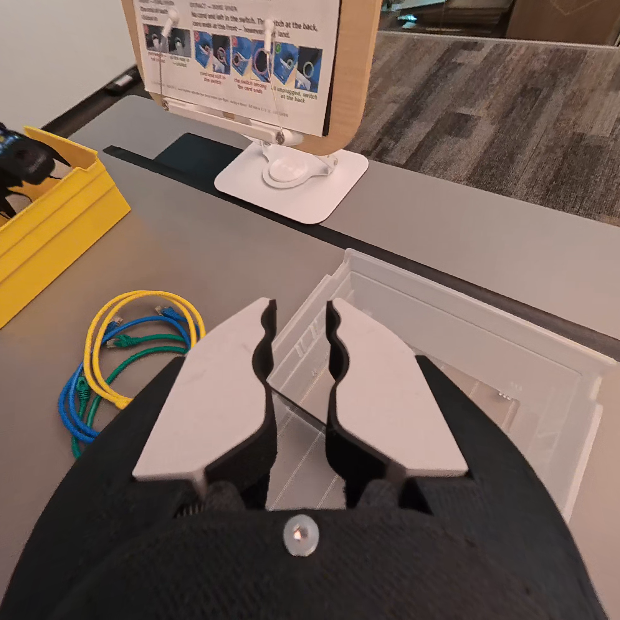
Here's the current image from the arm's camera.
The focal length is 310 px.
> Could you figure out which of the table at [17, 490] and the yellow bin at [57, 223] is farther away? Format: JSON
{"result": "yellow bin"}
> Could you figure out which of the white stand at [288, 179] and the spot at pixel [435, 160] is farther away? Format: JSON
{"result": "spot at pixel [435, 160]"}
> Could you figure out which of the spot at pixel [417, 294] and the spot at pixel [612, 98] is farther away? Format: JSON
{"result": "spot at pixel [612, 98]"}
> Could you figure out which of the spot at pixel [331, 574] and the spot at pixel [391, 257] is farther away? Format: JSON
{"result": "spot at pixel [391, 257]"}
